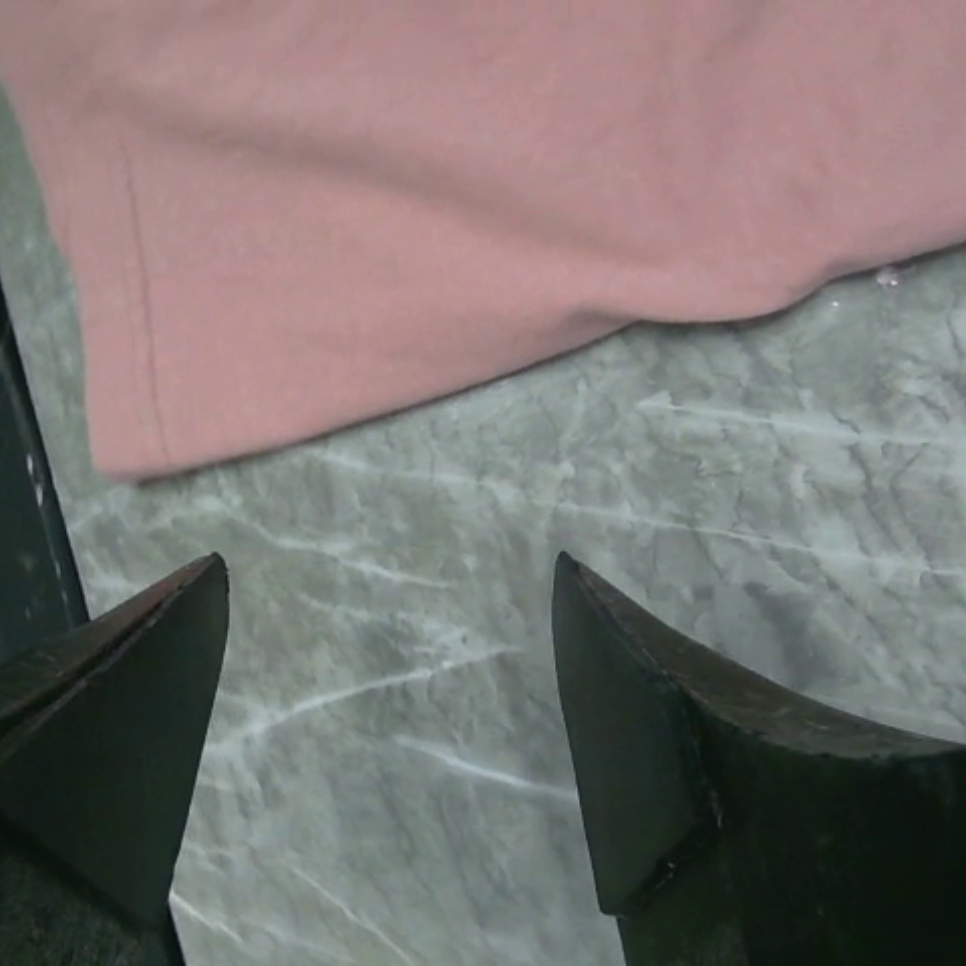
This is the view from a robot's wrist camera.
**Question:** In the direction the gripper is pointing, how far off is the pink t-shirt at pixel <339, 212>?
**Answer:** 11.4 cm

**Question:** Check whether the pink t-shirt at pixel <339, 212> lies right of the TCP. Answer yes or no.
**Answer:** No

